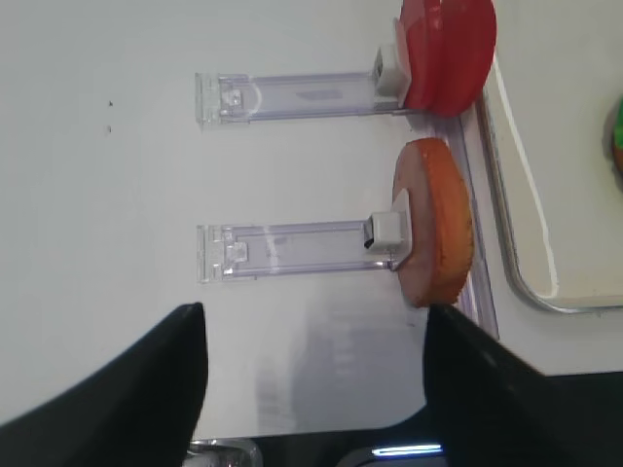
finger-to-bun halves @ (437, 220) gap:
0.120 m
Gripper-view vertical move to the tomato slices @ (447, 53):
up
depth reading for the tomato slices @ (447, 53):
0.281 m
gripper lateral delta to the tomato slices @ (447, 53):
0.080 m to the right
